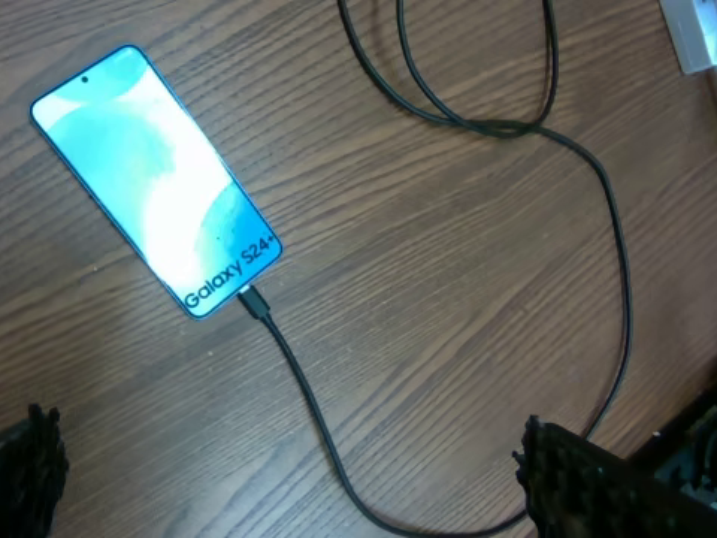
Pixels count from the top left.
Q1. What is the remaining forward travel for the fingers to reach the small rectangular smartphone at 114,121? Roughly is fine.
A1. 0.22 meters.

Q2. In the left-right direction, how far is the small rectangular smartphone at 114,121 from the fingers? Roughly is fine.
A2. 0.11 meters left.

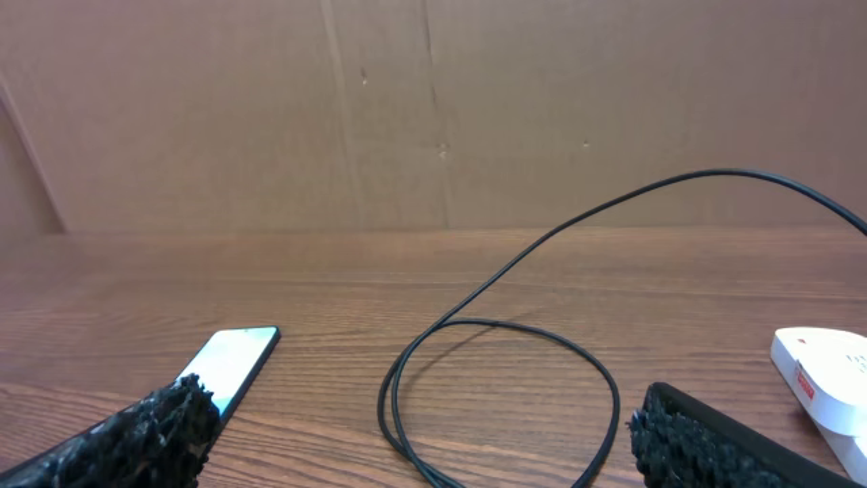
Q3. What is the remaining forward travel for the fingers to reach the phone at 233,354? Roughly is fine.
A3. 0.27 meters.

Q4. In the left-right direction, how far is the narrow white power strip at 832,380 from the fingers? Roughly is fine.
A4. 0.24 meters right.

